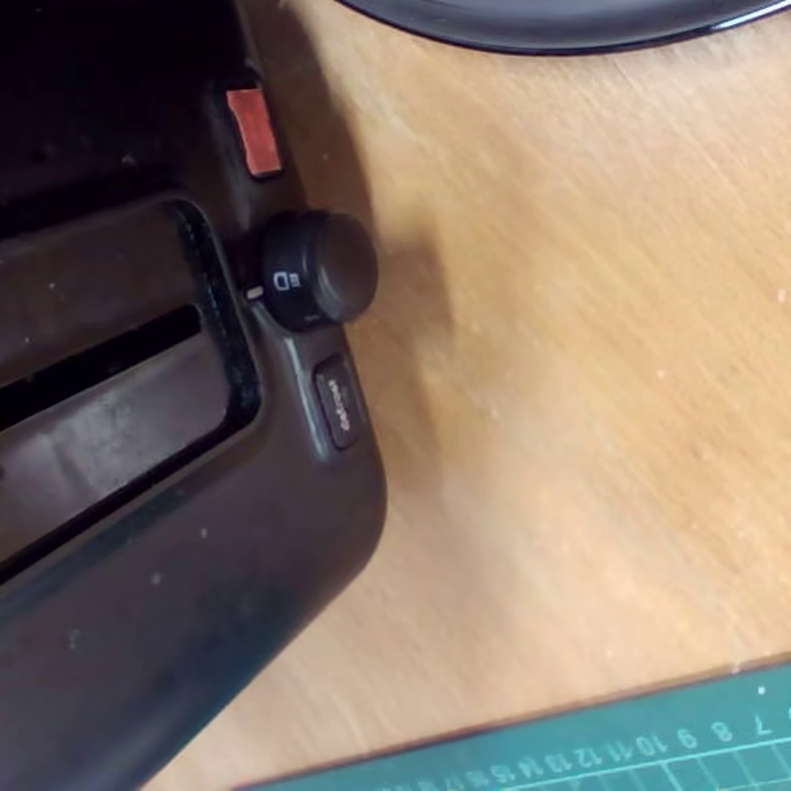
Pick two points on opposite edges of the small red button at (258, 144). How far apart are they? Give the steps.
True size ≈ 2.7 cm
Edges: (242, 88), (268, 175)
Apparent size = sqrt((268 - 242)^2 + (175 - 88)^2) = 91 px
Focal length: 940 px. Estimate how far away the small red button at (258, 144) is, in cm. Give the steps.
Distance from the camera = focal length * true size / apparent size = 940 * 2.7 / 91 = 27.9 cm
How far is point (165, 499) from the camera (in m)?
0.25
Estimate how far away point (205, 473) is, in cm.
26.0
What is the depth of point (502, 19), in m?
0.27
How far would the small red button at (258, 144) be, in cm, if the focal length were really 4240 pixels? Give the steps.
Distance from the camera = focal length * true size / apparent size = 4240 * 2.7 / 91 = 125.8 cm
